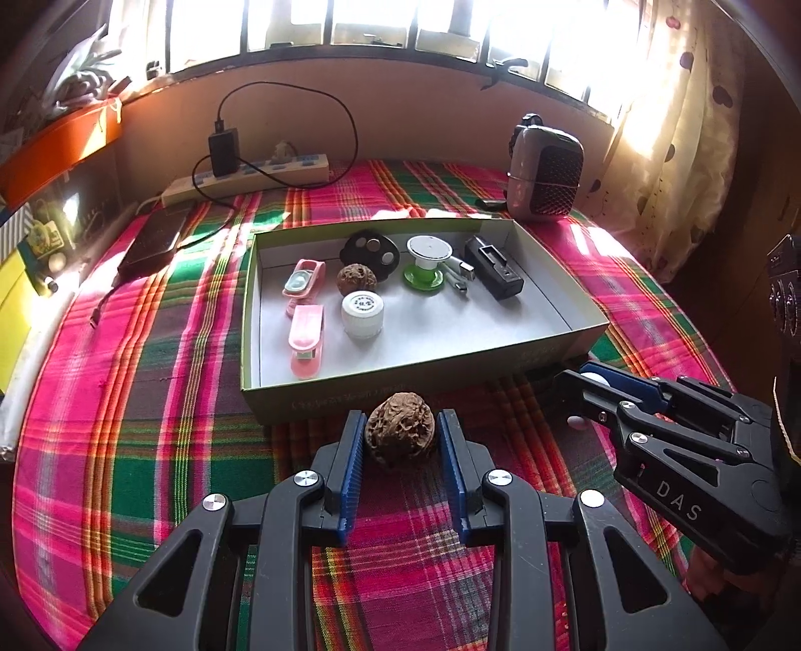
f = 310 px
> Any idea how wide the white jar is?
2.6 cm
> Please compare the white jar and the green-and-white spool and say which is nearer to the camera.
the white jar
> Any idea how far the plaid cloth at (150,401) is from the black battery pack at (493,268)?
27.0 cm
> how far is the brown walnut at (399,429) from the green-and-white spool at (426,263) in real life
14.9 cm
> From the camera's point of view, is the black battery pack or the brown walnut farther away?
the black battery pack
